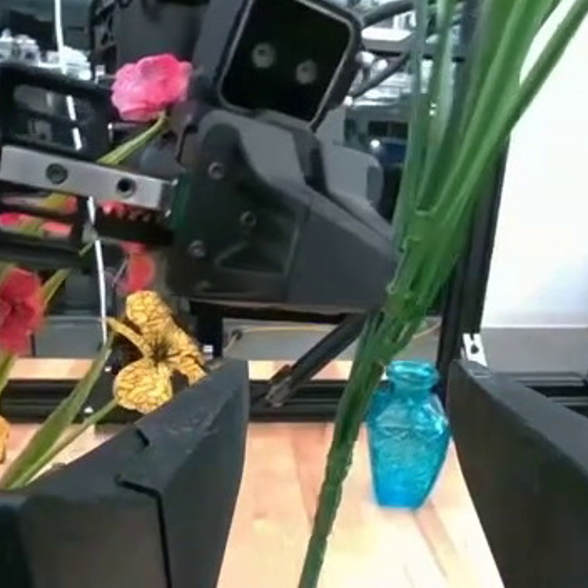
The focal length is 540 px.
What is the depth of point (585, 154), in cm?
290.4
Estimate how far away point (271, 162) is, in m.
0.16
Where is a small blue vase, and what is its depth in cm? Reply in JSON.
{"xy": [406, 415], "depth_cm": 46.5}
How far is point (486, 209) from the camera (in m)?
0.59
